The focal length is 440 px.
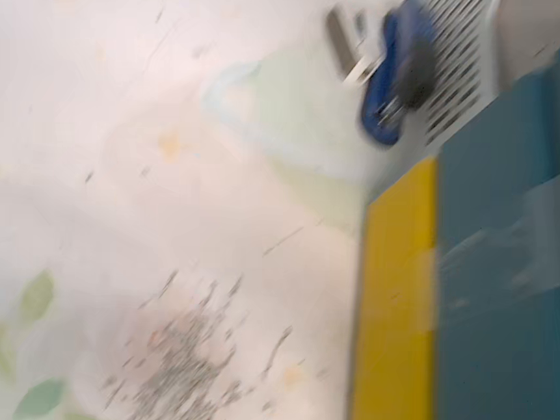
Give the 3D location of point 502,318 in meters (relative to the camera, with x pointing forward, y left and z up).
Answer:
(0.197, -0.097, -0.046)

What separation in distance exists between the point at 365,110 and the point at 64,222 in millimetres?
263

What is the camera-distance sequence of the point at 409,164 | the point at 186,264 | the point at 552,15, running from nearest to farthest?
the point at 186,264 → the point at 552,15 → the point at 409,164

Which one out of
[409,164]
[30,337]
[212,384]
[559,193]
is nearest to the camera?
[559,193]

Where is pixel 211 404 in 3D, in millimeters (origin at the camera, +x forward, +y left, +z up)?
(253, 42, -112)

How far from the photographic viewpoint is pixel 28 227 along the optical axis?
0.25 m

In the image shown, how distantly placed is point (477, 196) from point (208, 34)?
9.89 inches

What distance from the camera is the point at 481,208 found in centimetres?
23.4

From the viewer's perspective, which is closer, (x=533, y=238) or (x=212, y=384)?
(x=533, y=238)

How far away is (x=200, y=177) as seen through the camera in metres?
0.32

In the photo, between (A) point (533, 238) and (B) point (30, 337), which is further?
(B) point (30, 337)

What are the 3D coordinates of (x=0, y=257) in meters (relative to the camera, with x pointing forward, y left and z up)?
(0.239, 0.161, -0.026)

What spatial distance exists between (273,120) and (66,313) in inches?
8.37

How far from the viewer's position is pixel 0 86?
28.2 cm

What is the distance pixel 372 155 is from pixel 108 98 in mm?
223

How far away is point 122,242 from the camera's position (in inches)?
10.73

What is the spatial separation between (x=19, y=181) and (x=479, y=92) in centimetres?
32.6

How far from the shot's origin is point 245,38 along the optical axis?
39.6 cm

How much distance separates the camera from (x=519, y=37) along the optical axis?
0.34 m

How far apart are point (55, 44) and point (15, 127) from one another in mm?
71

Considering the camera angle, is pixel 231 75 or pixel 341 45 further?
pixel 341 45

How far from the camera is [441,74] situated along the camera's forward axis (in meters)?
0.40

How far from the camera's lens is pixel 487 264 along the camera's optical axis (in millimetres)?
216
